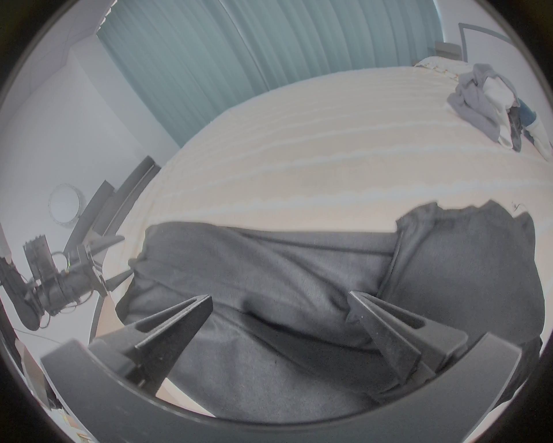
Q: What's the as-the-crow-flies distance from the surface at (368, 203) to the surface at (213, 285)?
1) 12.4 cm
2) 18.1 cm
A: 2) 18.1 cm
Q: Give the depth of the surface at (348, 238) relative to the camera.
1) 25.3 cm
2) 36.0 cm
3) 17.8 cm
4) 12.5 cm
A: 4) 12.5 cm
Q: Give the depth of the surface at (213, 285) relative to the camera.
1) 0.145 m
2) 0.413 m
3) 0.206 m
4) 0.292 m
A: 1) 0.145 m
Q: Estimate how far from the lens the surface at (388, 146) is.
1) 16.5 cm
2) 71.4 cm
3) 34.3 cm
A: 1) 16.5 cm
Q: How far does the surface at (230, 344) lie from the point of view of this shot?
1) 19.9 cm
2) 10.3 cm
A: 2) 10.3 cm
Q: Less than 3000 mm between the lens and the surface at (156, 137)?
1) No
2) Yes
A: 2) Yes
